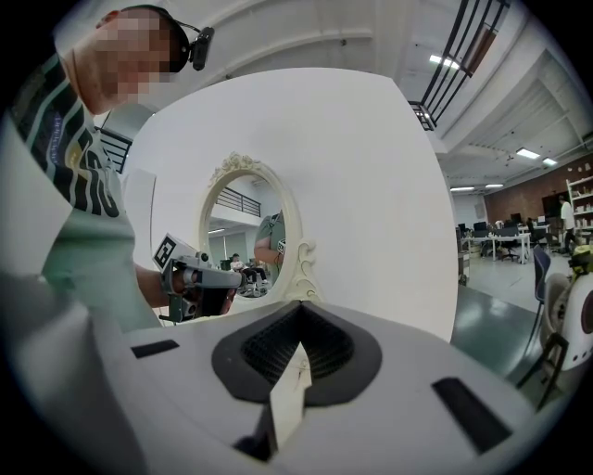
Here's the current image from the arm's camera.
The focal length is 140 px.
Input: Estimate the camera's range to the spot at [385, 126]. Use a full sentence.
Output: Looking through the camera, the spot at [385, 126] is about 17.9in away.
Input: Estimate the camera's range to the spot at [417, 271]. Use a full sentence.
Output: Looking through the camera, the spot at [417, 271] is about 16.2in away.
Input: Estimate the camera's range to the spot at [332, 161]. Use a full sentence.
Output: Looking through the camera, the spot at [332, 161] is about 19.5in away.
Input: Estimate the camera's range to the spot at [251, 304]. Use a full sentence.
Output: Looking through the camera, the spot at [251, 304] is about 21.2in away.
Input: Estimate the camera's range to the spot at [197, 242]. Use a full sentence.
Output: Looking through the camera, the spot at [197, 242] is about 24.2in away.
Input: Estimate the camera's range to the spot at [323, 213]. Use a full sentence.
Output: Looking through the camera, the spot at [323, 213] is about 19.4in away.
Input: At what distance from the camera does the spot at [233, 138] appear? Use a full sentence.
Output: The spot at [233, 138] sits 24.0in from the camera.
